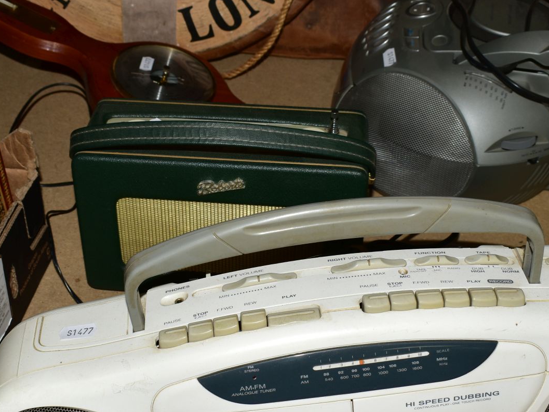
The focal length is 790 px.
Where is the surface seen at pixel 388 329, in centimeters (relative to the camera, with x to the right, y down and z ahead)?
(8, 9, 58)

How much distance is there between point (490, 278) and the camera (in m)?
0.62

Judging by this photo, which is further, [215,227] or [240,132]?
[240,132]

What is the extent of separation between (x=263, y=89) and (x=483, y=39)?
1.18 feet

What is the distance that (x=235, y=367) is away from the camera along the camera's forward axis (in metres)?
0.58

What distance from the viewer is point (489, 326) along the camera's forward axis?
60cm

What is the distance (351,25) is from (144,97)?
34cm

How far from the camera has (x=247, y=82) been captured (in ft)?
3.79

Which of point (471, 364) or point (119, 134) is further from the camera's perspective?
point (119, 134)

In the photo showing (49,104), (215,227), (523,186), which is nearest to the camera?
(215,227)

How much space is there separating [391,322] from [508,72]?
389 millimetres

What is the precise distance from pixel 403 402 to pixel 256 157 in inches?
10.2

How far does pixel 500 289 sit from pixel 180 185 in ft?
1.00

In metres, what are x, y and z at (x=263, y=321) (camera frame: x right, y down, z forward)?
(-0.01, 0.08, 0.58)

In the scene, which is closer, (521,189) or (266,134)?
(266,134)

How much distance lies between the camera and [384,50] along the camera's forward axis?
2.97ft

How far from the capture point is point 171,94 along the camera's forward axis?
988 millimetres

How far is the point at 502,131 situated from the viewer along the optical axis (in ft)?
2.79

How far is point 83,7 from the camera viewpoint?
112 centimetres

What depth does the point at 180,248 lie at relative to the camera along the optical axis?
584mm

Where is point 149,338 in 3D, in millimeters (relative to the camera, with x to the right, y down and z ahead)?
(-95, 101, 595)

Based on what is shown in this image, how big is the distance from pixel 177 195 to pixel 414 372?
284mm

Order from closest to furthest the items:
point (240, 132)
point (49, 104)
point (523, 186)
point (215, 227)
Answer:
point (215, 227)
point (240, 132)
point (523, 186)
point (49, 104)
